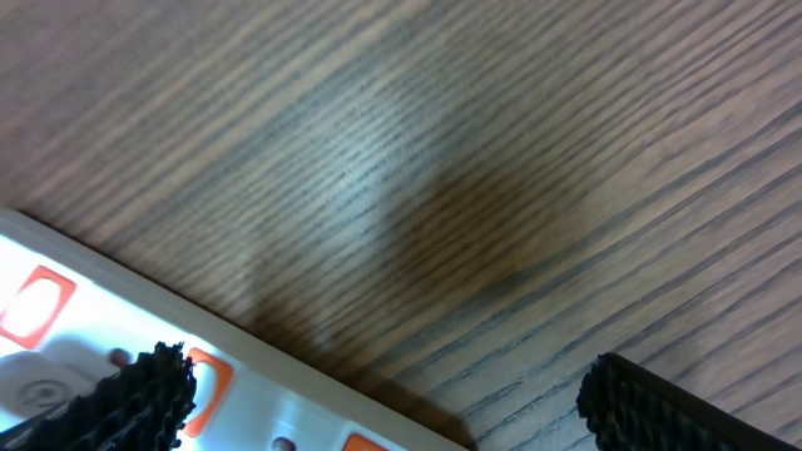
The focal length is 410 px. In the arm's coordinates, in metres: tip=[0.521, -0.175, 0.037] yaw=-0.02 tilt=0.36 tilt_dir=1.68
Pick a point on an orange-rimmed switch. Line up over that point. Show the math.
Orange-rimmed switch: at (29, 315)
Where the gripper would land: (402, 321)
Error right in the picture ≈ -0.109 m
Error up in the picture ≈ 0.006 m
Picture right, in the arm's axes = (cos(yaw), sin(yaw)) = (cos(-0.02), sin(-0.02)) = (1.000, -0.020)
Picture up, in the arm's axes = (-sin(yaw), cos(yaw)) = (0.020, 1.000)
Move = error right * picture right + error up * picture up = -0.109 * (1.000, -0.020) + 0.006 * (0.020, 1.000) = (-0.109, 0.008) m
Target = tip + move = (0.521, -0.175) + (-0.109, 0.008) = (0.412, -0.167) m
Length of the move = sqrt((-0.109)^2 + 0.008^2) = 0.109 m
Already lined up (within 0.02 m)? 0.109 >= 0.02, so no
